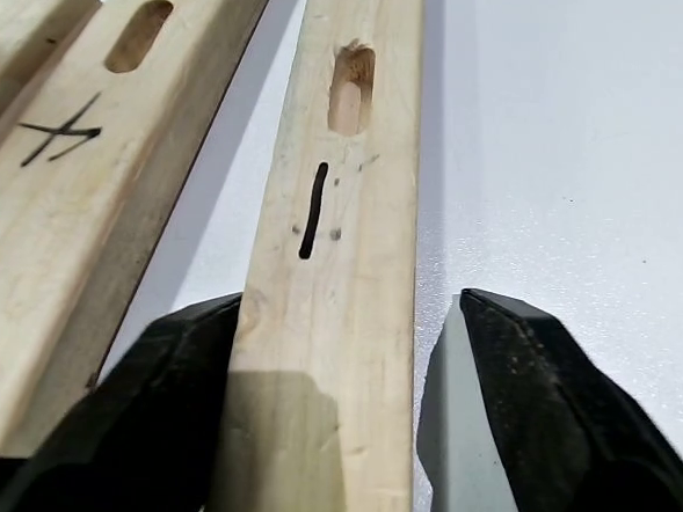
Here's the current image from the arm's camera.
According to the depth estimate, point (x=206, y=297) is 11.1 cm from the camera.
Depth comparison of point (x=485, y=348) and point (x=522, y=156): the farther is point (x=522, y=156).
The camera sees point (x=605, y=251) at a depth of 10.8 cm.
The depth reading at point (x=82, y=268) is 9.0 cm.
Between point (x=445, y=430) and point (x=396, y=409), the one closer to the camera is point (x=396, y=409).
